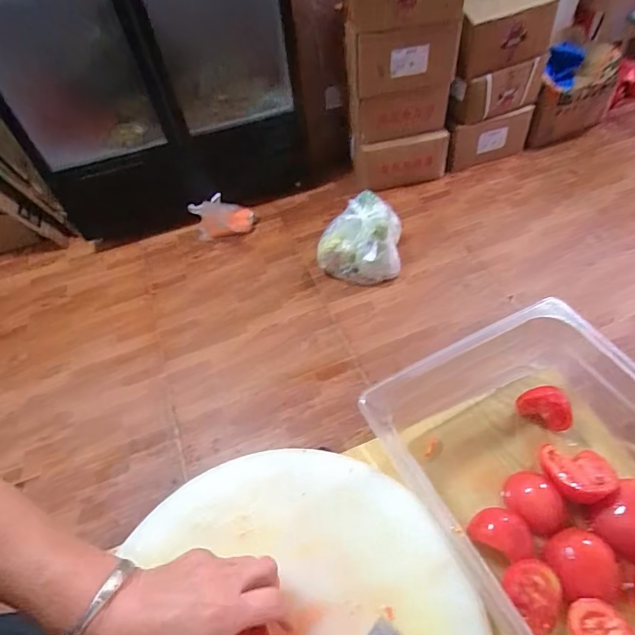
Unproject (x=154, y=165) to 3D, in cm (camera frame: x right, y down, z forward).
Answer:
(-58.2, -54.5, 164.1)

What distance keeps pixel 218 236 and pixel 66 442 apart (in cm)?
90.0

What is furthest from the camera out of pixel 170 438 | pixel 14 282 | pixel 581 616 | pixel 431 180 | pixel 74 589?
pixel 431 180

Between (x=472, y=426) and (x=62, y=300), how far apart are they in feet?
5.538

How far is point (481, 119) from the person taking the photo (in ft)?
6.341

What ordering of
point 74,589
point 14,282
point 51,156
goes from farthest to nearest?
point 14,282 > point 51,156 > point 74,589

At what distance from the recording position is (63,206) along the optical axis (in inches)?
67.81

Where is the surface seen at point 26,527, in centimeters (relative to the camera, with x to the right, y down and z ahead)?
(-21.2, 15.4, 32.6)

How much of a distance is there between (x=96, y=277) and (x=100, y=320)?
182 mm

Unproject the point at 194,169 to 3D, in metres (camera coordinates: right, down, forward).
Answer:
(-0.446, -0.538, 1.656)

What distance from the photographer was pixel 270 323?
1.625m

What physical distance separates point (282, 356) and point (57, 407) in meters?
0.735

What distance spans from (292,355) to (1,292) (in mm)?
1180

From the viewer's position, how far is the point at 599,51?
2095 millimetres

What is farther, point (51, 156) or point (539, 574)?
point (51, 156)

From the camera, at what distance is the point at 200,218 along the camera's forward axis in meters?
1.764

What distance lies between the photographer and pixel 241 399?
4.539 ft

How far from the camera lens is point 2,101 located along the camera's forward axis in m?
1.497

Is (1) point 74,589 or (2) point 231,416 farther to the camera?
(2) point 231,416

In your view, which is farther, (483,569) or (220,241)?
(220,241)

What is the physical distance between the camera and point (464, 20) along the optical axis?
65.50 inches

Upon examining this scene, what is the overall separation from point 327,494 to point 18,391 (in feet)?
4.778

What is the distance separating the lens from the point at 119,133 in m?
1.564
